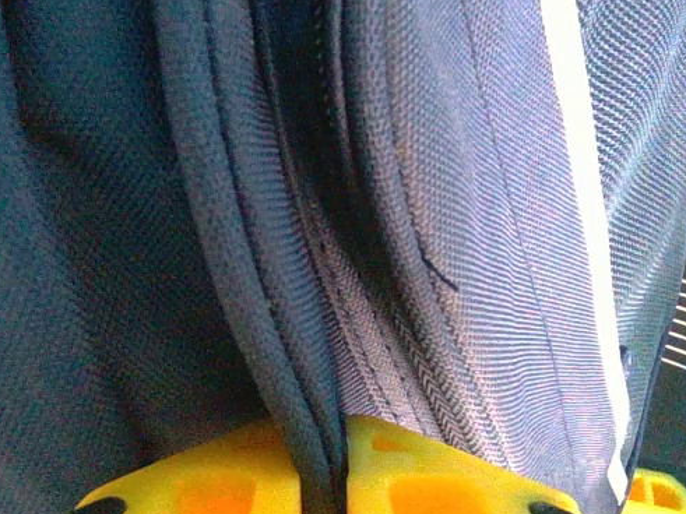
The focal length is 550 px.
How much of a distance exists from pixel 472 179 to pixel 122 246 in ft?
0.166

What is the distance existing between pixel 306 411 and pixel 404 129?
0.038m

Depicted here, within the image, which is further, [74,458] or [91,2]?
[74,458]

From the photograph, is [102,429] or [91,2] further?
[102,429]

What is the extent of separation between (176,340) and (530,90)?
6.6cm

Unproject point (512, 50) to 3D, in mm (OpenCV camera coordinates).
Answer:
(25, -30, 80)

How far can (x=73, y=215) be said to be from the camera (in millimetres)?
73

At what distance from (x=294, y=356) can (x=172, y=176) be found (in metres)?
0.028

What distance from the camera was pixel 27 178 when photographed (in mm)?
70

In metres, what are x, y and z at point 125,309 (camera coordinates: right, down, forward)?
(-0.032, 0.008, 0.078)

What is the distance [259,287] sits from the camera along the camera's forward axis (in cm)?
6.6

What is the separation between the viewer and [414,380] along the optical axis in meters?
0.089

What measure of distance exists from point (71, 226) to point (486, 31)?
0.208 feet

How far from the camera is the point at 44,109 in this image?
0.067 meters

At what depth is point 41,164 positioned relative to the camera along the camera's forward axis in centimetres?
7.0

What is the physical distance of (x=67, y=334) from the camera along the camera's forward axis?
0.078 meters

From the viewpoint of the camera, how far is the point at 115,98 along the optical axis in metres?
0.066

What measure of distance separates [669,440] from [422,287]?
79.6 cm

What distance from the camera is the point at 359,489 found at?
6.6 centimetres

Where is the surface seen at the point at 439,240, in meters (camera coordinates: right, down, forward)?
(0.013, -0.002, 0.077)
